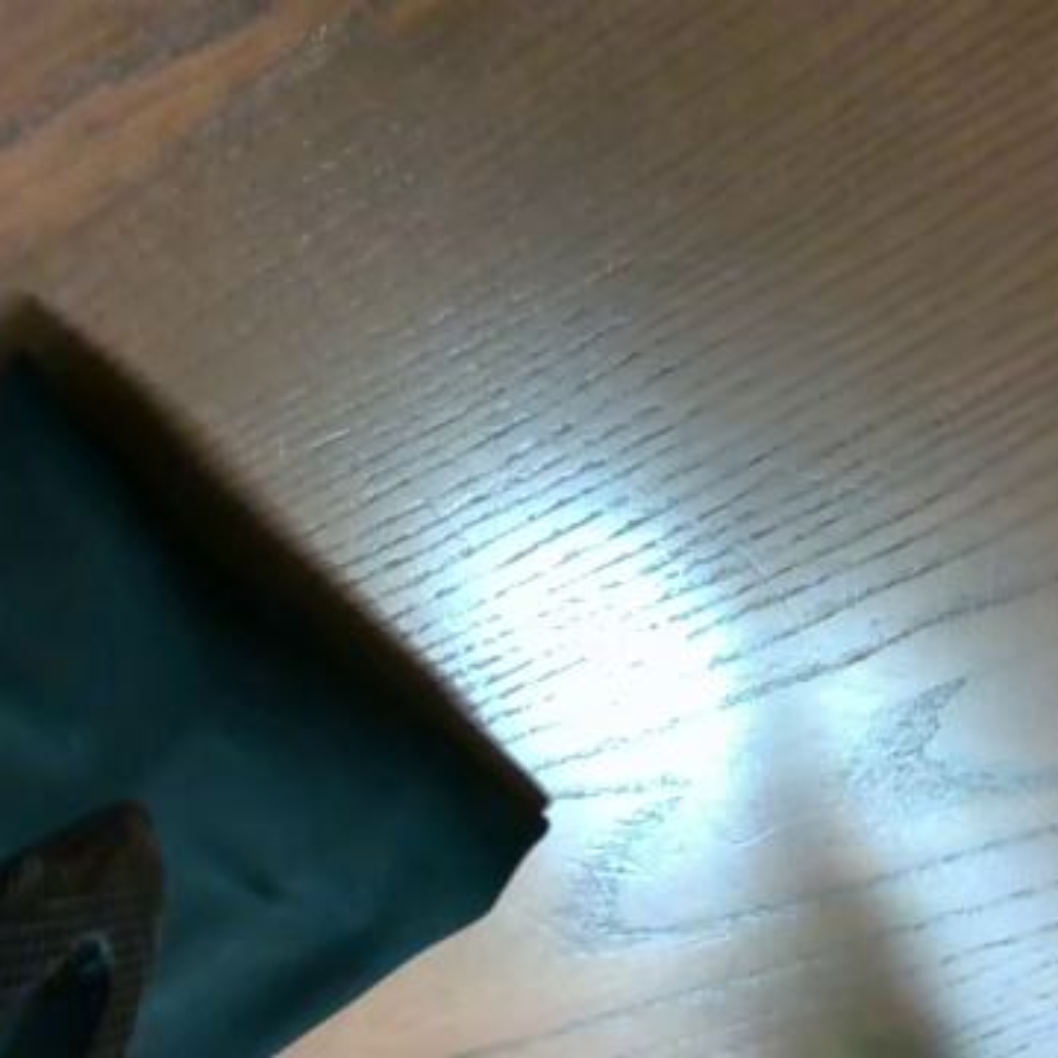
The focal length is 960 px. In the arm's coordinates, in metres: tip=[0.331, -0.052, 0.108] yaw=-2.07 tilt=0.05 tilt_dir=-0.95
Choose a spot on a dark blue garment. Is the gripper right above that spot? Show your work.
Dark blue garment: pixel (1, 671)
Spot straight below the gripper: (615, 476)
Offset right in the image: about -0.136 m
Offset up in the image: about -0.041 m
Image right, in the arm's axes = (cos(yaw), sin(yaw)) = (cos(-2.07), sin(-2.07)) = (-0.479, -0.878)
Image up, in the arm's axes = (-sin(yaw), cos(yaw)) = (0.878, -0.479)
Move = offset right * image right + offset up * image up = -0.136 * (-0.479, -0.878) + (-0.041) * (0.878, -0.479) = (0.029, 0.139) m
Target = tip + move = (0.331, -0.052) + (0.029, 0.139) = (0.360, 0.087) m
Distance to move = sqrt(0.029^2 + 0.139^2) = 0.142 m
Lined up (within 0.02 m)? 0.142 >= 0.02, so no
